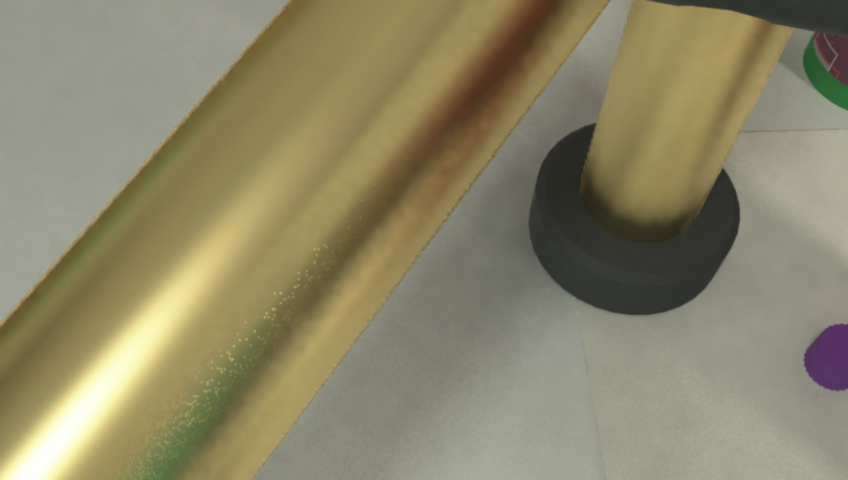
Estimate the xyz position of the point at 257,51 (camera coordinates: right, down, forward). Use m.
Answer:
(-0.032, -0.036, 0.166)

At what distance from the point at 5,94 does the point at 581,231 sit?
319 millimetres

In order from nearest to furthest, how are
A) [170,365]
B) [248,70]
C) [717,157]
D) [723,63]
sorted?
1. [170,365]
2. [248,70]
3. [723,63]
4. [717,157]

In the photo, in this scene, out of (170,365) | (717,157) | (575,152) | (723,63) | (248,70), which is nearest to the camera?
(170,365)

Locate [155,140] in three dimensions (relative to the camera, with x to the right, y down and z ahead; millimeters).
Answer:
(-141, -52, 455)

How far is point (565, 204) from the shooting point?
0.39 m

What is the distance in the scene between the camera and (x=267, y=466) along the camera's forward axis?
14.31 inches

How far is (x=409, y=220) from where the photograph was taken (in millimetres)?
164

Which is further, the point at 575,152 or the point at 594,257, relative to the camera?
the point at 575,152

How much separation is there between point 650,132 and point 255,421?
22.1 centimetres

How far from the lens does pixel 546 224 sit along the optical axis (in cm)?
39.1

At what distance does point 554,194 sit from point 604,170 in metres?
0.04

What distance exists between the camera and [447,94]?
0.536 feet

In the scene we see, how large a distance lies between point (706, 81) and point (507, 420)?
0.547 feet

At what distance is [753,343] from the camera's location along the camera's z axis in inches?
15.60

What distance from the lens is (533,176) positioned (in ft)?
1.47

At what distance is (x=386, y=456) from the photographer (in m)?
0.37

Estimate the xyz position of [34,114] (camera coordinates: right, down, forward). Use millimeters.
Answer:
(-209, -67, 463)

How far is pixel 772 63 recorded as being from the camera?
300 mm

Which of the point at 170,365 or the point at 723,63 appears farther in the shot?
the point at 723,63

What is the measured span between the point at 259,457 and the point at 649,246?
0.26 m

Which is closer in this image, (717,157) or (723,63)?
(723,63)

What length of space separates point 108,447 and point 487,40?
0.326ft
